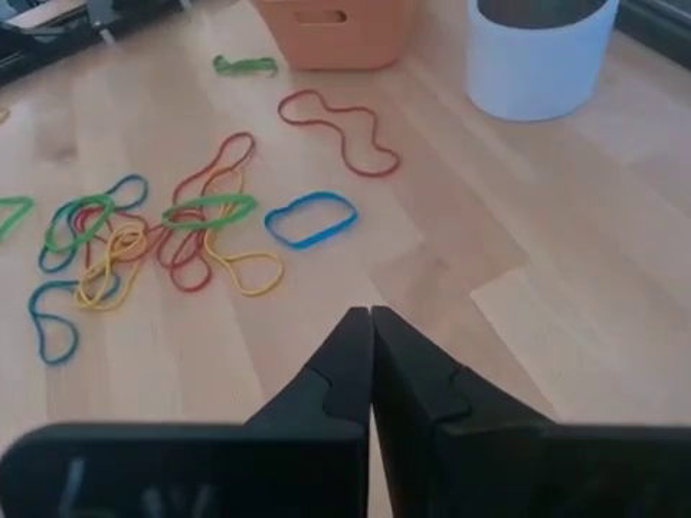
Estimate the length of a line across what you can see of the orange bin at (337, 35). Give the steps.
Physical size ~ 12.2 cm
Opposite edges: (272, 34), (409, 34)
Size in pixels = 409 - 272 = 137 px
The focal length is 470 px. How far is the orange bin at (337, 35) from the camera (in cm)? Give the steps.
Distance = focal length * physical size / size in pixels = 470 * 12.2 / 137 = 41.9 cm
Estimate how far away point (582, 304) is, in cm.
27.0
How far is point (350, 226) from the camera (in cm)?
33.9
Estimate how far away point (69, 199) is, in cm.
43.0
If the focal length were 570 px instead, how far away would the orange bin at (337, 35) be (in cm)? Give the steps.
Distance = focal length * physical size / size in pixels = 570 * 12.2 / 137 = 50.8 cm
